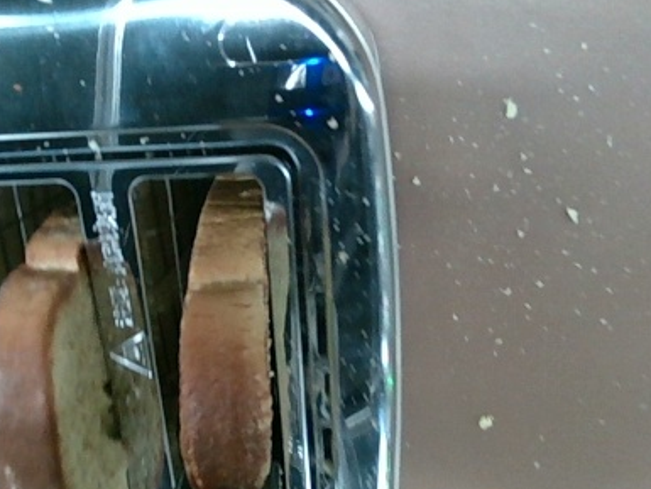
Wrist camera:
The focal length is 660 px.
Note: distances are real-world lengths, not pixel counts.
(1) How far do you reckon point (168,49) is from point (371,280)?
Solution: 7.8 centimeters
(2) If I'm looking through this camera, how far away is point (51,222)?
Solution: 18.4 centimeters
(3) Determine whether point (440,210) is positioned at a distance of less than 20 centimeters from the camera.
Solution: no
